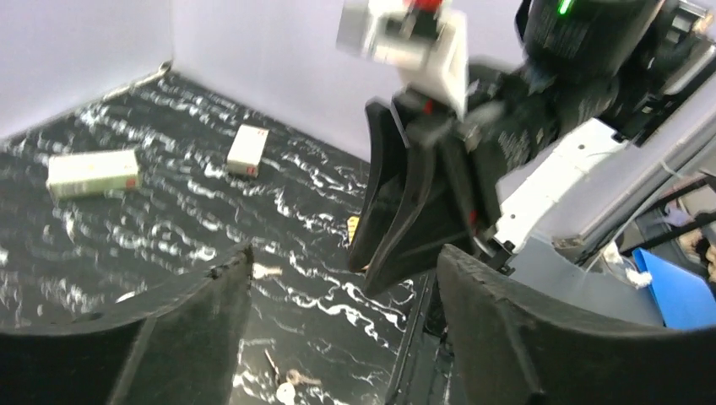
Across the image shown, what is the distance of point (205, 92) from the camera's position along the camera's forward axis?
84.2cm

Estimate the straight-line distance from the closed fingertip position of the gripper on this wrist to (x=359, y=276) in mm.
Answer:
444

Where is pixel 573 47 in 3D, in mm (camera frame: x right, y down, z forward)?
(118, -84, 191)

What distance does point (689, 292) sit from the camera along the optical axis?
765 mm

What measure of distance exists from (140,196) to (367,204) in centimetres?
47.4

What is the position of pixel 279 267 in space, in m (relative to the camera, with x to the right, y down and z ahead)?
(-0.110, 0.092, 0.554)

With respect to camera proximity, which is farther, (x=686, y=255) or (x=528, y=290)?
(x=686, y=255)

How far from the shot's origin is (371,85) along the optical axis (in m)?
0.74

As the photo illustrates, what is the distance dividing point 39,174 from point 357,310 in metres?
0.53

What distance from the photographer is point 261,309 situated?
49.7 centimetres

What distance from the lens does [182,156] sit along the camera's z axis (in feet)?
2.19

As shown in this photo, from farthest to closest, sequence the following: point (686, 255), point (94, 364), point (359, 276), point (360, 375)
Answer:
1. point (686, 255)
2. point (359, 276)
3. point (360, 375)
4. point (94, 364)

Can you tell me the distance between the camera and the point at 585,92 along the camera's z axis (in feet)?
0.72

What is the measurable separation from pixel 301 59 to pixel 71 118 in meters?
0.45

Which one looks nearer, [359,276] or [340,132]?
[359,276]

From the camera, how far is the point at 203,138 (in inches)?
28.44

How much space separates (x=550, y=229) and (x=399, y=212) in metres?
0.71

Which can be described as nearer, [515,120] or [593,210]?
[515,120]

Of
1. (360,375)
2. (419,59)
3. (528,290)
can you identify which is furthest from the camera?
(360,375)

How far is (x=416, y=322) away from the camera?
0.55 m

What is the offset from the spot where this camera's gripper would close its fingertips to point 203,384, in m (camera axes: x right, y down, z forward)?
(-0.037, 0.030, -0.053)

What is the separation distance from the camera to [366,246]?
0.867ft

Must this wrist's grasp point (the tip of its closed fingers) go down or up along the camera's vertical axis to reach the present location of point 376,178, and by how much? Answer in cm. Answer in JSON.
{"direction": "up", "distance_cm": 3.6}

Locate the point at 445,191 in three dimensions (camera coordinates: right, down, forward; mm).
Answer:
(54, -9, 208)

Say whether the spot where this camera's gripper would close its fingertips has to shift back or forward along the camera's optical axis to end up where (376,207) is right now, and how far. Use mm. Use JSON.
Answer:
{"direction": "forward", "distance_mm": 104}

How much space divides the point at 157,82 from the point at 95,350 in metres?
0.91

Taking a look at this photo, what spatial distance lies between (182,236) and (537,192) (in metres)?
0.51
